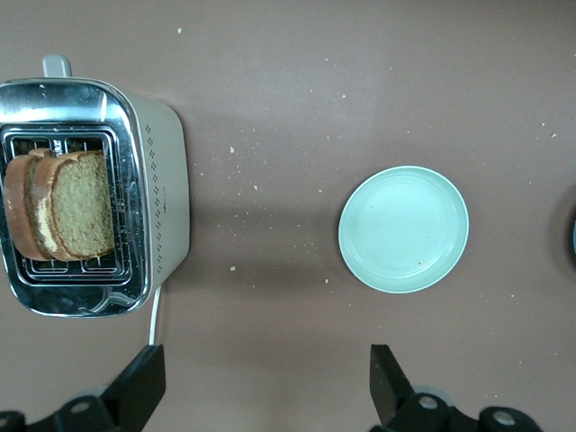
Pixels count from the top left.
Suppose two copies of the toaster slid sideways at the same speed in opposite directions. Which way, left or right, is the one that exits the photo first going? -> Left.
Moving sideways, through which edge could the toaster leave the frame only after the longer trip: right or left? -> Right.
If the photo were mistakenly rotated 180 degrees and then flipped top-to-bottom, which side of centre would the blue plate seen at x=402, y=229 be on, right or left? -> Left.
